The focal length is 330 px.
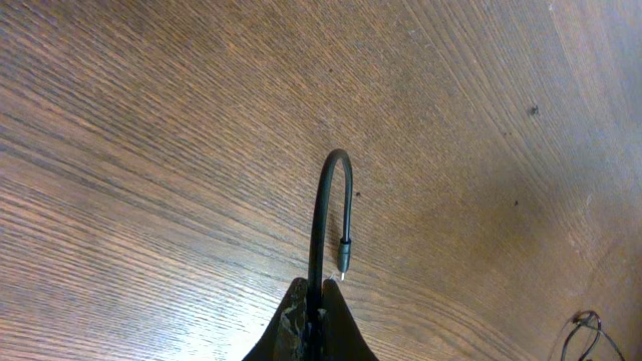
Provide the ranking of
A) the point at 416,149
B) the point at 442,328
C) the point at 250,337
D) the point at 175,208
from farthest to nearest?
the point at 442,328
the point at 416,149
the point at 250,337
the point at 175,208

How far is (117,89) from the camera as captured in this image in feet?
0.407

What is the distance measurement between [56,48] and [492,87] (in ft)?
0.831

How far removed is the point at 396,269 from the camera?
0.230 m

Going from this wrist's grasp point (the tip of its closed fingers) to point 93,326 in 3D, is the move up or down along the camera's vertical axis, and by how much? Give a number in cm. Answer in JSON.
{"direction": "down", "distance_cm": 2.9}

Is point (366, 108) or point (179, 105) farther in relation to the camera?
point (366, 108)

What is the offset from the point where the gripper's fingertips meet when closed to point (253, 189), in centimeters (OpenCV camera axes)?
(-3.3, -3.0, 6.6)

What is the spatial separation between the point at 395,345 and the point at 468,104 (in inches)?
7.39

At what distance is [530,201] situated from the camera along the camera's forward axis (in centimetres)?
30.6

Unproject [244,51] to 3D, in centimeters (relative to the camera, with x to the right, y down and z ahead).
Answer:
(-3.5, -5.8, 14.5)

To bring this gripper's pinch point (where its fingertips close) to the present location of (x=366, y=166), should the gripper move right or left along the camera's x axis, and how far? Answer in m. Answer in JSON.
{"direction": "right", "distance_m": 0.028}

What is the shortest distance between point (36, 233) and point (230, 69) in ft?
0.323

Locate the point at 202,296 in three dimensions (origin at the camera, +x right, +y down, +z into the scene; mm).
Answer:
(-59, 57, 160)

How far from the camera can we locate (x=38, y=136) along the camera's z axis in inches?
4.54

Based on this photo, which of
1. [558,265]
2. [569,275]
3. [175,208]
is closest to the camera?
[175,208]

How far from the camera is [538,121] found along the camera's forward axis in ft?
0.924

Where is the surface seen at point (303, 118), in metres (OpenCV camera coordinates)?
(-0.009, -0.032, 0.167)

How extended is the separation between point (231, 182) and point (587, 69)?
0.348 metres

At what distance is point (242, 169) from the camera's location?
15.6 cm

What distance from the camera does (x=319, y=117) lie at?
0.171 m

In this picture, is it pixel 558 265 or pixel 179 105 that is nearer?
pixel 179 105

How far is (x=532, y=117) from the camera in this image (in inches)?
10.84

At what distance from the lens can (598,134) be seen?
1.149 feet

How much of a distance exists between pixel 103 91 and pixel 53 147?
0.027 meters

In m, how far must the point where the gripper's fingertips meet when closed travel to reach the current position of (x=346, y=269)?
0.111

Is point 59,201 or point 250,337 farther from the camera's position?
point 250,337

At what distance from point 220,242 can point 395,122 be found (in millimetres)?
122
